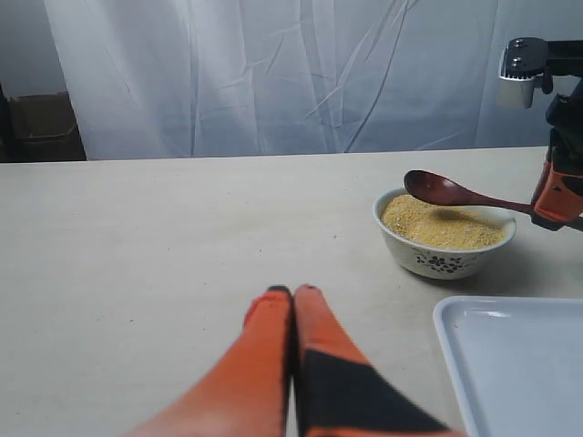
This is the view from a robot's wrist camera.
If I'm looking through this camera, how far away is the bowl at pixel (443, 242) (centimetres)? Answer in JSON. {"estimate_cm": 44.0}
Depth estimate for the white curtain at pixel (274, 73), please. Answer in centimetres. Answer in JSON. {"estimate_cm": 77.3}
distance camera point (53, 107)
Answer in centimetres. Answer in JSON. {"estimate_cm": 86.9}
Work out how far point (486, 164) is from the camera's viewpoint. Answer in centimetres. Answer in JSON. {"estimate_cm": 67.5}
